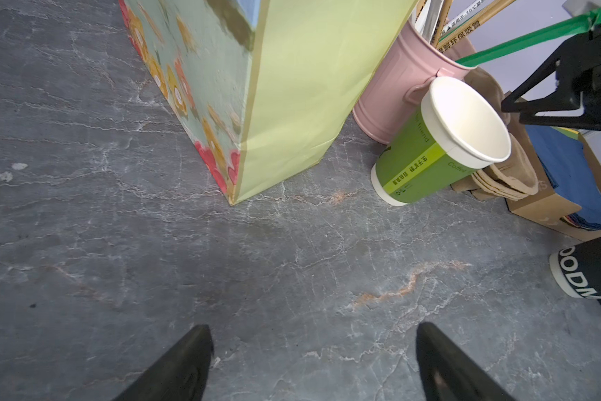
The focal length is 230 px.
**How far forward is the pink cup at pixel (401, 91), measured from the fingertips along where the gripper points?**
22.3 cm

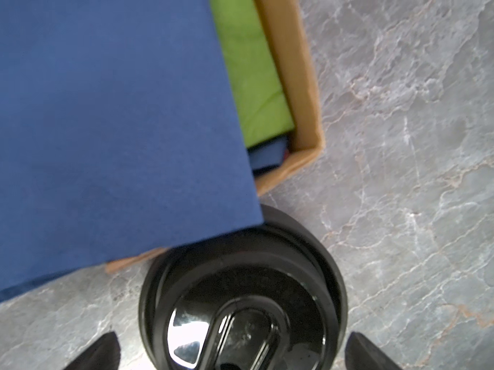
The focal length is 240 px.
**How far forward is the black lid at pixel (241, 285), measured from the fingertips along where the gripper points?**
0.7 cm

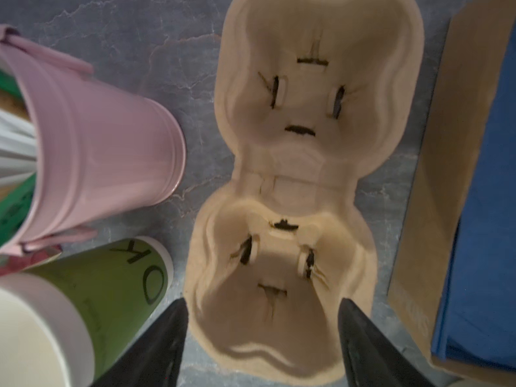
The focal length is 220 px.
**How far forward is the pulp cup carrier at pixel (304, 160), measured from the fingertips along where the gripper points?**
5.3 cm

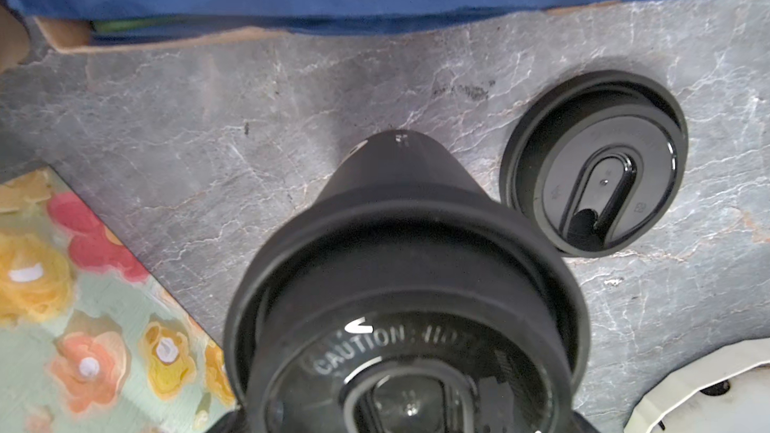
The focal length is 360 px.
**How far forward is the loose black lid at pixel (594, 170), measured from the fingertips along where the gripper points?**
9.7 cm

